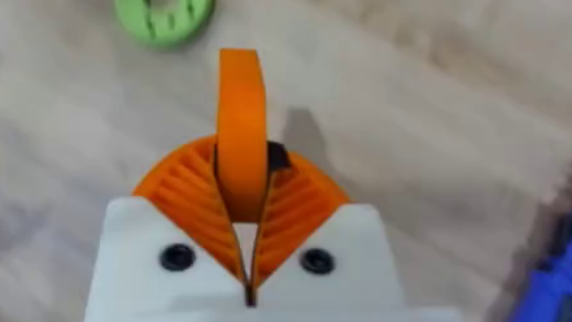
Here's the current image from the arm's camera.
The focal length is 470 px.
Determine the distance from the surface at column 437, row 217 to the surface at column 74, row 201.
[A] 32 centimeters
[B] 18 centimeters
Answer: A
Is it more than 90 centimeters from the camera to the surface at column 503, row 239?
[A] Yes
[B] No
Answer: B
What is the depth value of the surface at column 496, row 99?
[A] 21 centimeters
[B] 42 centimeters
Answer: B
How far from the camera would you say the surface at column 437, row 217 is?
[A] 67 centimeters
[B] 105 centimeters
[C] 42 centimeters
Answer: C
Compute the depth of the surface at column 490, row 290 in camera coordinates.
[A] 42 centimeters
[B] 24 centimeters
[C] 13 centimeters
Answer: A
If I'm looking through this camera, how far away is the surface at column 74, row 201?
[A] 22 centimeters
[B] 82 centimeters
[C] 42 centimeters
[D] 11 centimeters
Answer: C
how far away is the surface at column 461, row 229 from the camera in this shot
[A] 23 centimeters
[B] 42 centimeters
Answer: B
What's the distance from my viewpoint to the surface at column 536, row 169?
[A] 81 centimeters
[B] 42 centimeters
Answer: B
